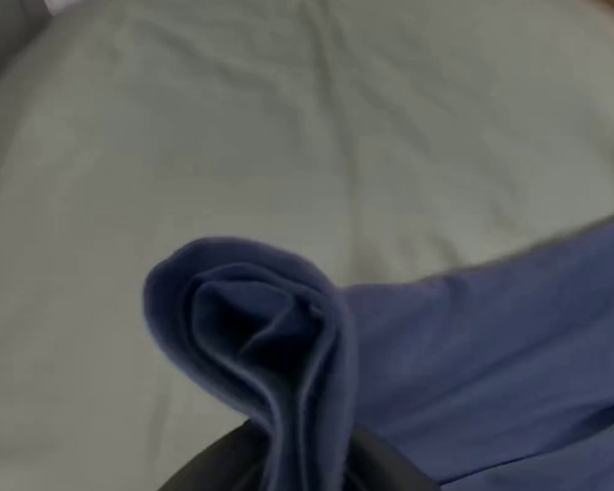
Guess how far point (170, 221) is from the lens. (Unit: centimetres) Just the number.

20.9

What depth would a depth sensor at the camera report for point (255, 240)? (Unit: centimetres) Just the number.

18.9

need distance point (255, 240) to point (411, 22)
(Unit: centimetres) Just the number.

31.7

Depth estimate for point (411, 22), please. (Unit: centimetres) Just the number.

33.0

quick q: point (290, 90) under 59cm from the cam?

Yes.

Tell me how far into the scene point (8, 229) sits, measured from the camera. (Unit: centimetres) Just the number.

23.6

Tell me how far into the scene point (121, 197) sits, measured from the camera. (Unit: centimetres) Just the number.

22.8

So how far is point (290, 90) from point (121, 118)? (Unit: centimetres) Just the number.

15.9

